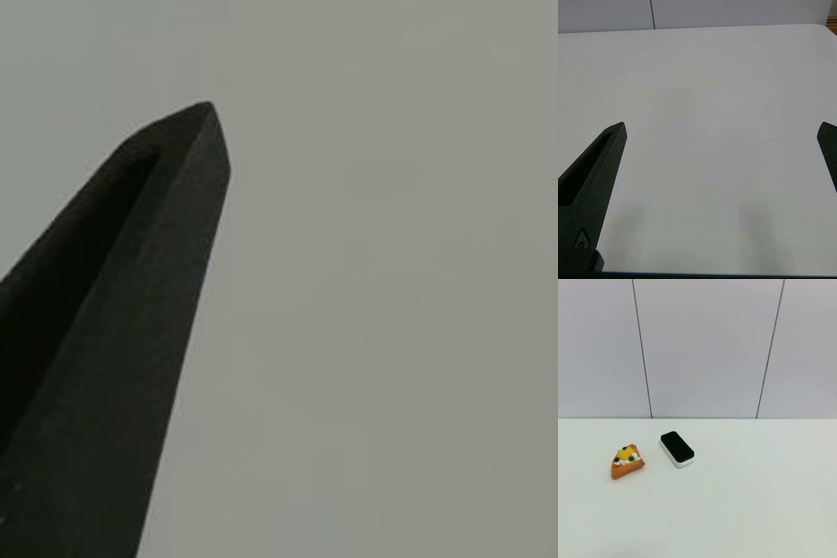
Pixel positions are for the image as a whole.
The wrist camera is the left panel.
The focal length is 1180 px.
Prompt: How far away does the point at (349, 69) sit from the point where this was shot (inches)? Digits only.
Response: 12.3

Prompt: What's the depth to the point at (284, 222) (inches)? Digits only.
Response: 10.8

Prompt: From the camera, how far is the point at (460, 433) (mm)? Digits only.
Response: 224

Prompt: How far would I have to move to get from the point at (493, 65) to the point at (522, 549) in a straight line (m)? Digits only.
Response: 0.143

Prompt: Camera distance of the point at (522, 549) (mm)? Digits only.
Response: 203

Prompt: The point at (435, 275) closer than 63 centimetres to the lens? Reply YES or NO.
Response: YES

